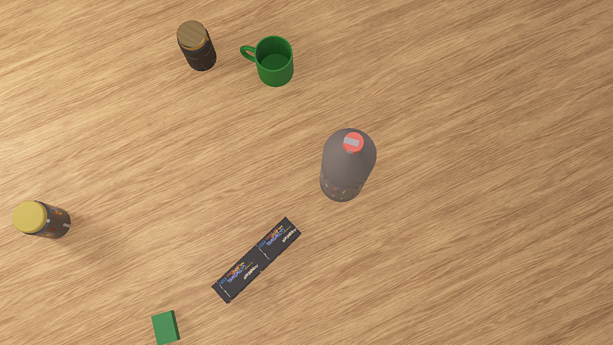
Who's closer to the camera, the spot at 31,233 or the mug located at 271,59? the spot at 31,233
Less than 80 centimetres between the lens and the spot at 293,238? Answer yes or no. no
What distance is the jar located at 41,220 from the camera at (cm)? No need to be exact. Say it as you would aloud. one hundred one centimetres
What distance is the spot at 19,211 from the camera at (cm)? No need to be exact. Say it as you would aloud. one hundred two centimetres
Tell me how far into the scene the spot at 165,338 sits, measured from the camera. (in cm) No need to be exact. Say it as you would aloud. one hundred six centimetres
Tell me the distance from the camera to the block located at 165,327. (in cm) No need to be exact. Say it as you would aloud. one hundred six centimetres
